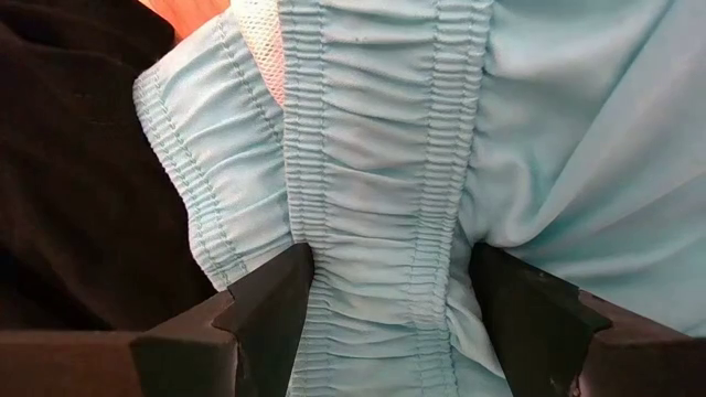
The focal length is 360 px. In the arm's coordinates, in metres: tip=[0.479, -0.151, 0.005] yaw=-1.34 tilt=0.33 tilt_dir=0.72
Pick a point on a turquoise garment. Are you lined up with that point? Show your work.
Turquoise garment: at (491, 120)
Spot straight below the gripper: (389, 260)
Error right in the image ≈ 0.025 m
Error up in the image ≈ 0.040 m
Image right, in the arm's axes = (cos(yaw), sin(yaw)) = (cos(-1.34), sin(-1.34)) = (0.229, -0.973)
Image up, in the arm's axes = (-sin(yaw), cos(yaw)) = (0.973, 0.229)
Move = error right × image right + error up × image up = 0.025 × (0.229, -0.973) + 0.040 × (0.973, 0.229) = (0.045, -0.015) m
New position = tip + move = (0.479, -0.151) + (0.045, -0.015) = (0.524, -0.166) m
Distance to move = √(0.045² + (-0.015)²) = 0.047 m
Lined up (within 0.02 m)? 0.047 ≥ 0.02, so no
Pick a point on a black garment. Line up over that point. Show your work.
Black garment: at (102, 271)
Spot straight below the gripper: (389, 260)
Error right in the image ≈ -0.096 m
Error up in the image ≈ -0.006 m
Image right, in the arm's axes = (cos(yaw), sin(yaw)) = (cos(-1.34), sin(-1.34)) = (0.229, -0.973)
Image up, in the arm's axes = (-sin(yaw), cos(yaw)) = (0.973, 0.229)
Move = error right × image right + error up × image up = -0.096 × (0.229, -0.973) + (-0.006) × (0.973, 0.229) = (-0.028, 0.092) m
New position = tip + move = (0.479, -0.151) + (-0.028, 0.092) = (0.451, -0.059) m
Distance to move = √((-0.028)² + 0.092²) = 0.096 m
Lined up already (within 0.02 m)? 0.096 ≥ 0.02, so no
